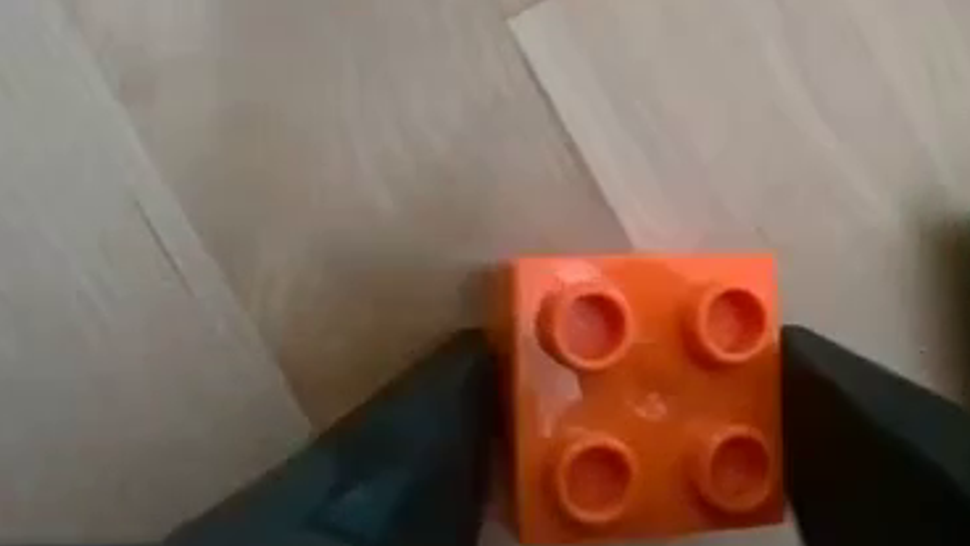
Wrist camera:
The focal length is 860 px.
How wide must the gripper open to fit around the block at pixel [644, 396]? Round it. Answer: approx. 3 cm
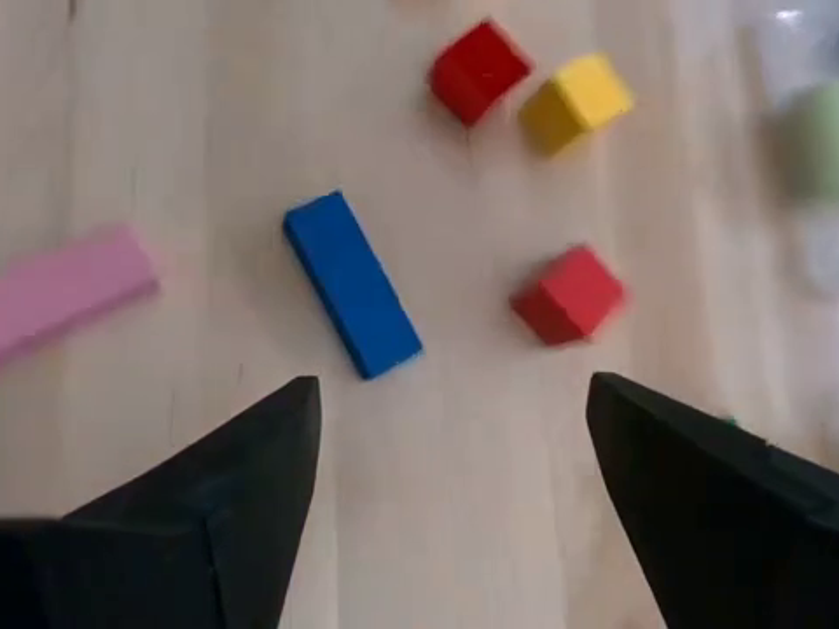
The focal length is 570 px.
How wide must the gripper open to fit around the yellow cube at pixel [577, 100]? Round it. Answer: approx. 3 cm
